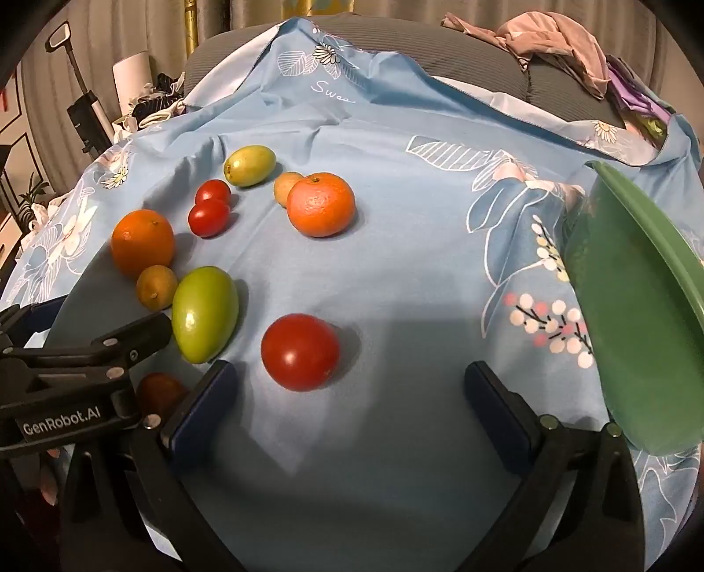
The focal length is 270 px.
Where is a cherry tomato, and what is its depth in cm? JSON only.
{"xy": [299, 346], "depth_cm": 9.4}
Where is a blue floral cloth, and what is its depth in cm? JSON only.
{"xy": [372, 471], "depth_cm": 8.2}
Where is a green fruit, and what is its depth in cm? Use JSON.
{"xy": [206, 302], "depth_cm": 10.4}
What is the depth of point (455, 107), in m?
0.389
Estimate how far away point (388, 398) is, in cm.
10.3
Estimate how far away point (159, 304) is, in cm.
12.1
